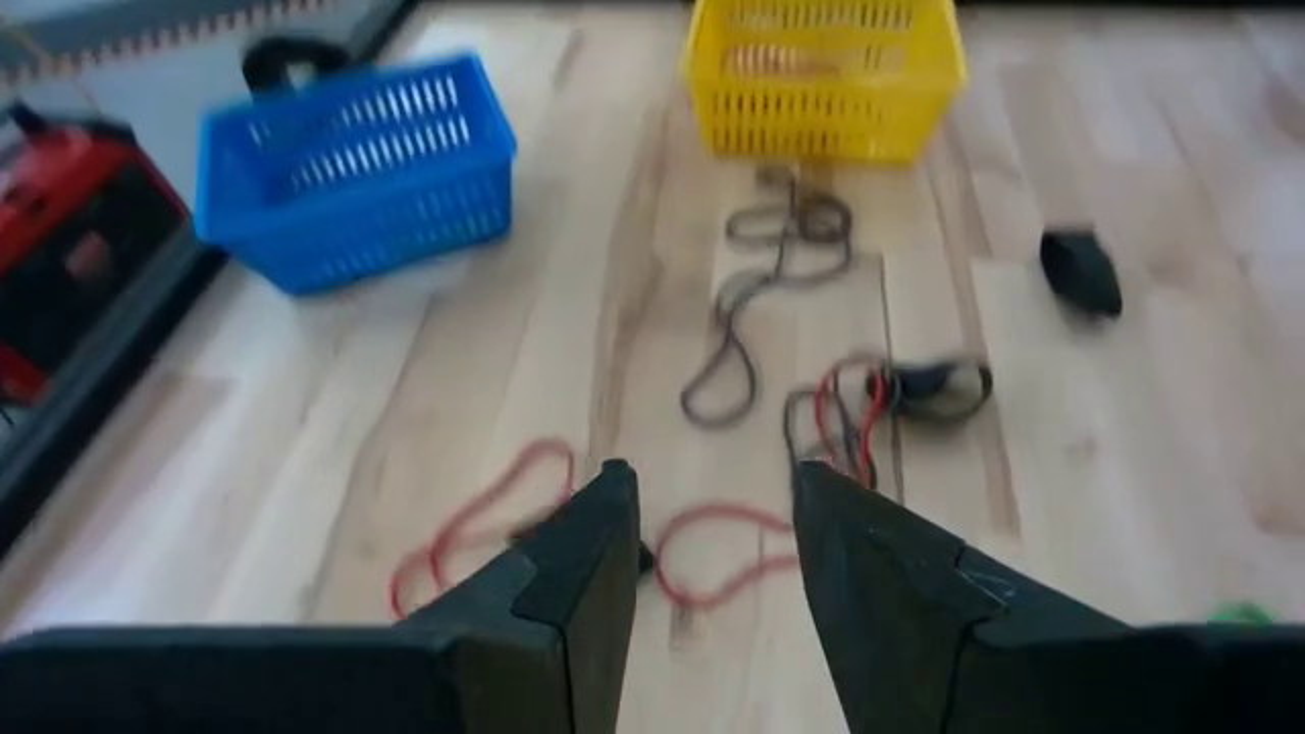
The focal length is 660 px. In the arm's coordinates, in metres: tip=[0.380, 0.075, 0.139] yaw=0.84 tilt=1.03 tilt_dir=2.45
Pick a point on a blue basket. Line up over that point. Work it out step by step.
Blue basket: at (355, 166)
Going straight down, the gripper lands at: (713, 700)
Offset right in the picture ~ -0.204 m
Offset up in the picture ~ 0.295 m
Picture right, in the arm's axes = (cos(yaw), sin(yaw)) = (cos(0.84), sin(0.84)) = (0.667, 0.745)
Picture up, in the arm's axes = (-sin(yaw), cos(yaw)) = (-0.745, 0.667)
Move = offset right * picture right + offset up * picture up = -0.204 * (0.667, 0.745) + 0.295 * (-0.745, 0.667) = (-0.356, 0.045) m
Goal = tip + move = (0.380, 0.075) + (-0.356, 0.045) = (0.024, 0.120) m
Length of the move = sqrt((-0.356)**2 + 0.045**2) = 0.359 m
Lined up already (within 0.02 m)? 0.359 >= 0.02, so no
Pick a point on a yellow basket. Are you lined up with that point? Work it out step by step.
Yellow basket: at (800, 111)
Going straight down, the gripper lands at: (713, 700)
Offset right in the picture ~ 0.062 m
Offset up in the picture ~ 0.293 m
Picture right, in the arm's axes = (cos(yaw), sin(yaw)) = (cos(0.84), sin(0.84)) = (0.667, 0.745)
Picture up, in the arm's axes = (-sin(yaw), cos(yaw)) = (-0.745, 0.667)
Move = offset right * picture right + offset up * picture up = 0.062 * (0.667, 0.745) + 0.293 * (-0.745, 0.667) = (-0.177, 0.242) m
Goal = tip + move = (0.380, 0.075) + (-0.177, 0.242) = (0.203, 0.317) m
Length of the move = sqrt((-0.177)**2 + 0.242**2) = 0.300 m
Lined up (within 0.02 m)? 0.300 >= 0.02, so no
